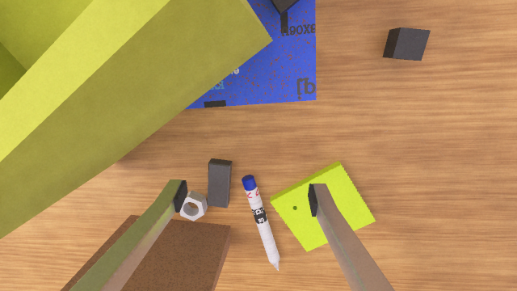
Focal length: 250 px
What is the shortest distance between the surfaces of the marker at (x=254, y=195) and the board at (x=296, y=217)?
9 millimeters
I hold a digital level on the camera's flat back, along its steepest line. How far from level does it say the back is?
21 degrees
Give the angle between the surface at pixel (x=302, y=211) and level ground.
0 degrees
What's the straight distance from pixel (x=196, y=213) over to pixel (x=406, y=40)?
243 millimeters
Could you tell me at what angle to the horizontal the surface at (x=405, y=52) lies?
0 degrees
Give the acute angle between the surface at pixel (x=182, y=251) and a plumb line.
0 degrees
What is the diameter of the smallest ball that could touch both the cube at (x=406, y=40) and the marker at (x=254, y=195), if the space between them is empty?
155 millimeters
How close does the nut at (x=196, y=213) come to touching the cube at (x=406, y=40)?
213 millimeters
